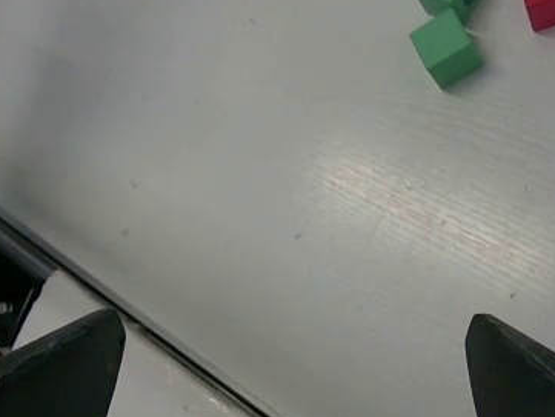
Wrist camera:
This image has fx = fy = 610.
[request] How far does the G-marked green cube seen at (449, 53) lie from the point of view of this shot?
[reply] It's about 351 mm away.
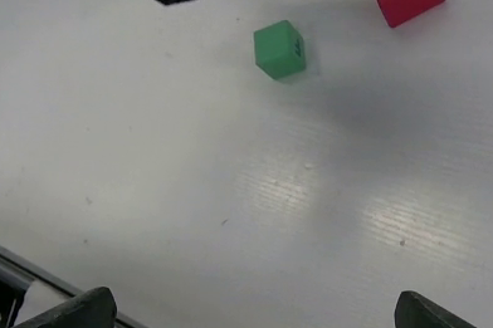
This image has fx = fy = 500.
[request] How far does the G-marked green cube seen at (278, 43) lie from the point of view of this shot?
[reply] It's about 369 mm away.
